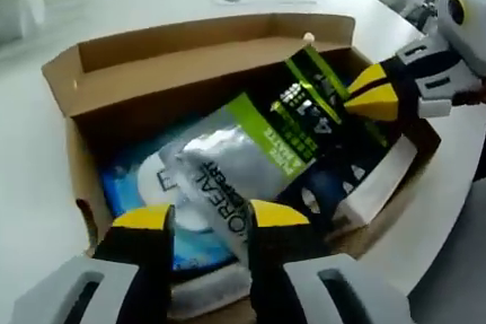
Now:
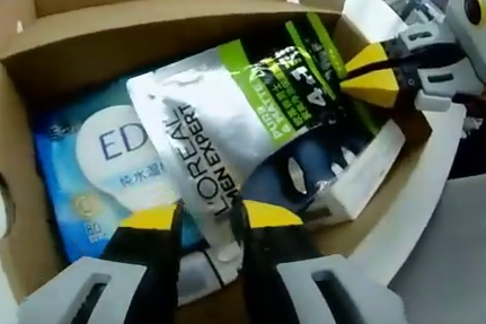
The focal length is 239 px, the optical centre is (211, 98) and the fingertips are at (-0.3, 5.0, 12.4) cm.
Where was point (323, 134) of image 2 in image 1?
[331, 160]
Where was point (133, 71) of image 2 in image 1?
[174, 123]
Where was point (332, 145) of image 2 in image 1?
[342, 167]
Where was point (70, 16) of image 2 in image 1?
[114, 71]
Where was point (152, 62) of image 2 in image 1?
[189, 112]
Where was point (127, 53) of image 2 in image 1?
[172, 106]
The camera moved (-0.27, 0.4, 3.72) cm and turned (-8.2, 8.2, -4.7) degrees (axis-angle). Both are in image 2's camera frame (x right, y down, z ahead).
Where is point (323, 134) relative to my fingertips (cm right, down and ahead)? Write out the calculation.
Match in image 1: (331, 160)
Lens distortion: too large to triangulate
Depth ≈ 14.9 cm
Right of the camera ≈ 7.6 cm
Down from the camera ≈ 2.5 cm
Offset = (right, down, depth) − fingertips = (7.6, 2.5, 14.9) − (-0.3, 5.0, 12.4) = (7.9, -2.5, 2.5) cm
Would closing now pinch that exact spot? no
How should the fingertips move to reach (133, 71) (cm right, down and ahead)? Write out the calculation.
Match in image 1: (174, 123)
Lens distortion: too large to triangulate
Depth ≈ 14.9 cm
Right of the camera ≈ -5.1 cm
Down from the camera ≈ -1.8 cm
Offset = (right, down, depth) − fingertips = (-5.1, -1.8, 14.9) − (-0.3, 5.0, 12.4) = (-4.8, -6.8, 2.5) cm
Would closing now pinch that exact spot? no
